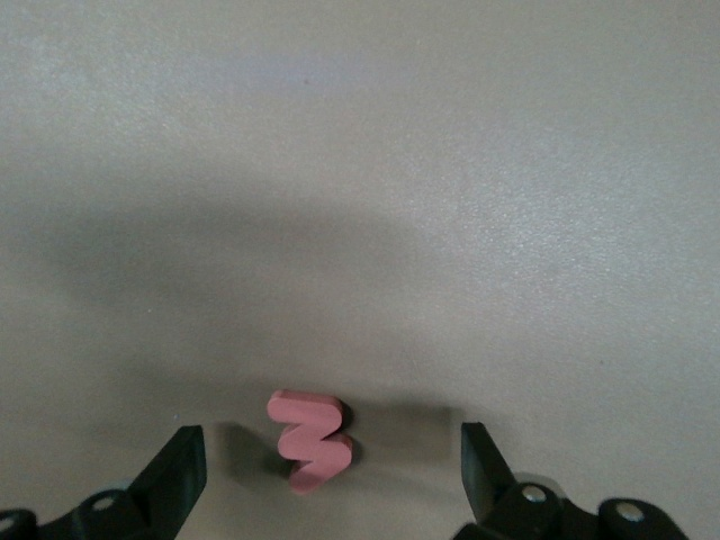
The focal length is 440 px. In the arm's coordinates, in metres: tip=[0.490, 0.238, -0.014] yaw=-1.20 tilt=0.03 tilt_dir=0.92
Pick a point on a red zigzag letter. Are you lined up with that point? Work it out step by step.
Red zigzag letter: at (312, 438)
Going straight down, the gripper lands at: (333, 430)
Error right in the picture ≈ -0.006 m
Error up in the picture ≈ 0.003 m
Picture right, in the arm's axes = (cos(yaw), sin(yaw)) = (cos(-1.20), sin(-1.20)) = (0.362, -0.932)
Picture up, in the arm's axes = (-sin(yaw), cos(yaw)) = (0.932, 0.362)
Move = error right × picture right + error up × picture up = -0.006 × (0.362, -0.932) + 0.003 × (0.932, 0.362) = (0.001, 0.007) m
Goal = tip + move = (0.490, 0.238) + (0.001, 0.007) = (0.491, 0.245) m
Distance to move = √(0.001² + 0.007²) = 0.007 m
Lined up (within 0.02 m)? 0.007 < 0.02, so yes
